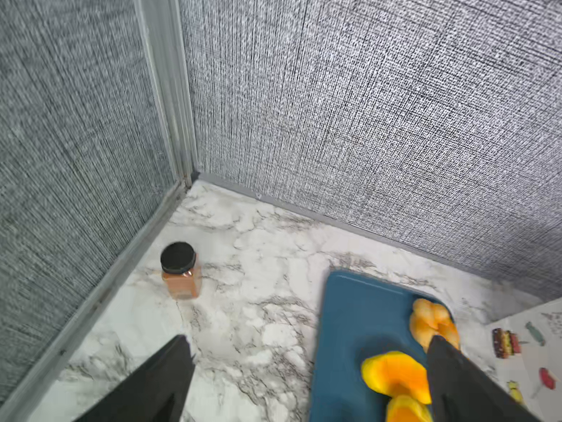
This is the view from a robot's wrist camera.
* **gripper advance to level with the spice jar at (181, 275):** 19.8 cm.
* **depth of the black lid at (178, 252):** 33.4 cm.
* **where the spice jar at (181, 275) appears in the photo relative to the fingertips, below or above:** Above.
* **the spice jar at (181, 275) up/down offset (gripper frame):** Down by 14.0 cm.
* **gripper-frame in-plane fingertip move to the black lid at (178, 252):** Left by 17.0 cm / down by 11.4 cm.
